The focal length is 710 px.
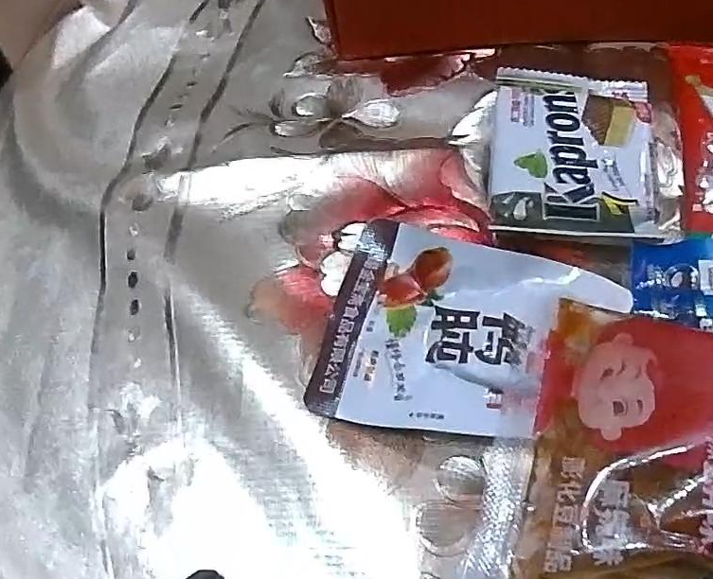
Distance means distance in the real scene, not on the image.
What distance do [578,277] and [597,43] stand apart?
14.2 centimetres

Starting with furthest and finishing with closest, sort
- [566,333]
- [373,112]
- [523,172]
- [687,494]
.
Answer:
1. [373,112]
2. [523,172]
3. [566,333]
4. [687,494]

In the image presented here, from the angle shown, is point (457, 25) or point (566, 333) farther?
point (457, 25)

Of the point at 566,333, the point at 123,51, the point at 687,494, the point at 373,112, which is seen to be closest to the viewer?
the point at 687,494

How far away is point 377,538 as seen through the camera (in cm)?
18.7

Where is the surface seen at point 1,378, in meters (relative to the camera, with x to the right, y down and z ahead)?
(-0.133, 0.027, 0.237)

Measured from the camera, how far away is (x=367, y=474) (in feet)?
0.645

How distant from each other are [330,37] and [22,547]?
232 millimetres

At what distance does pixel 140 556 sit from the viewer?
0.639 ft

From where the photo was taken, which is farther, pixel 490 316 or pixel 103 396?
pixel 103 396

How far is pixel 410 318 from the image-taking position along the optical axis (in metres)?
0.215

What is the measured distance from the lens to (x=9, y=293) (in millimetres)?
259

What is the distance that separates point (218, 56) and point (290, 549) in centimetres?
23.0

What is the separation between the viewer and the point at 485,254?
21.1 cm

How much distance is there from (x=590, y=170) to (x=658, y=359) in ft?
0.260

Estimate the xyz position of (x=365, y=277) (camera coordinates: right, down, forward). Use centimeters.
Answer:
(0.3, -0.4, 22.7)

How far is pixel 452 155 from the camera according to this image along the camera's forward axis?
0.258 m

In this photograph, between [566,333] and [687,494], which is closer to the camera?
[687,494]

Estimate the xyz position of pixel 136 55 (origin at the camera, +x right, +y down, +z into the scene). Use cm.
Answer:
(-11.2, -12.0, 33.1)

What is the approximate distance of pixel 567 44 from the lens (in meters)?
0.291

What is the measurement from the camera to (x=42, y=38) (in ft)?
1.269

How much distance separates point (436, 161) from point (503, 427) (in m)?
0.109
